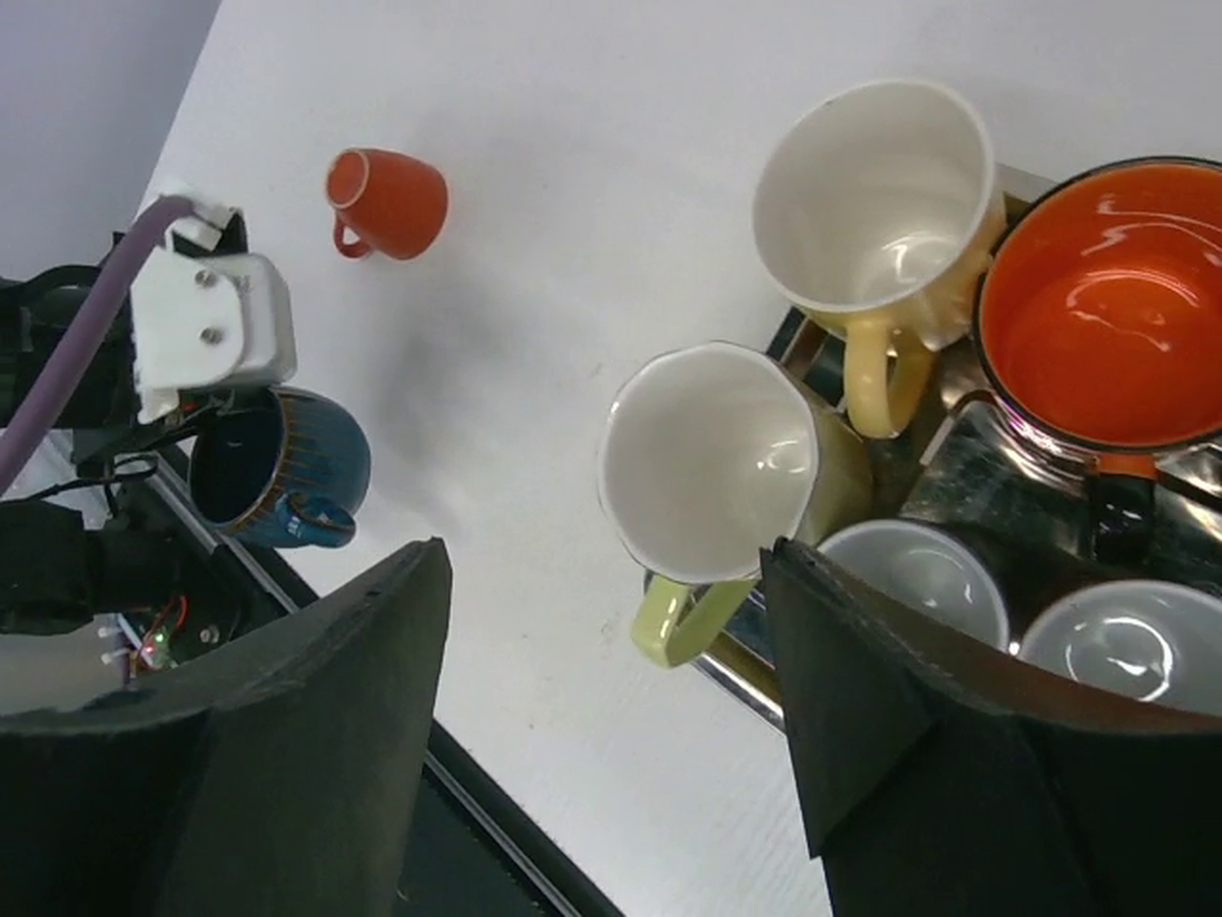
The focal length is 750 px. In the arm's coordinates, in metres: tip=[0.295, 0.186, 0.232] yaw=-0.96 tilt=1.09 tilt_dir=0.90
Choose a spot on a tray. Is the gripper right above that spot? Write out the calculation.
Tray: at (957, 472)
Where the gripper would land: (842, 560)
Error right in the picture ~ 0.050 m
Error up in the picture ~ 0.036 m
Picture right, in the arm's axes = (cos(yaw), sin(yaw)) = (cos(-0.96), sin(-0.96)) = (0.574, -0.819)
Picture up, in the arm's axes = (-sin(yaw), cos(yaw)) = (0.819, 0.574)
Move = error right * picture right + error up * picture up = 0.050 * (0.574, -0.819) + 0.036 * (0.819, 0.574) = (0.058, -0.020) m
New position = tip + move = (0.295, 0.186) + (0.058, -0.020) = (0.353, 0.166) m
Length of the move = sqrt(0.058**2 + (-0.020)**2) = 0.061 m
Lined up (within 0.02 m)? 0.061 >= 0.02, so no
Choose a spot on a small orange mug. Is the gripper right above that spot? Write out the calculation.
Small orange mug: at (388, 199)
Where the gripper would land: (842, 560)
Error right in the picture ~ -0.249 m
Error up in the picture ~ 0.217 m
Picture right, in the arm's axes = (cos(yaw), sin(yaw)) = (cos(-0.96), sin(-0.96)) = (0.574, -0.819)
Picture up, in the arm's axes = (-sin(yaw), cos(yaw)) = (0.819, 0.574)
Move = error right * picture right + error up * picture up = -0.249 * (0.574, -0.819) + 0.217 * (0.819, 0.574) = (0.035, 0.328) m
New position = tip + move = (0.295, 0.186) + (0.035, 0.328) = (0.330, 0.514) m
Length of the move = sqrt(0.035**2 + 0.328**2) = 0.330 m
Lined up (within 0.02 m)? 0.330 >= 0.02, so no
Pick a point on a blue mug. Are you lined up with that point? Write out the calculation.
Blue mug: at (277, 478)
Where the gripper would land: (842, 560)
Error right in the picture ~ -0.232 m
Error up in the picture ~ 0.039 m
Picture right, in the arm's axes = (cos(yaw), sin(yaw)) = (cos(-0.96), sin(-0.96)) = (0.574, -0.819)
Picture up, in the arm's axes = (-sin(yaw), cos(yaw)) = (0.819, 0.574)
Move = error right * picture right + error up * picture up = -0.232 * (0.574, -0.819) + 0.039 * (0.819, 0.574) = (-0.101, 0.212) m
New position = tip + move = (0.295, 0.186) + (-0.101, 0.212) = (0.194, 0.398) m
Length of the move = sqrt((-0.101)**2 + 0.212**2) = 0.235 m
Lined up (within 0.02 m)? 0.235 >= 0.02, so no
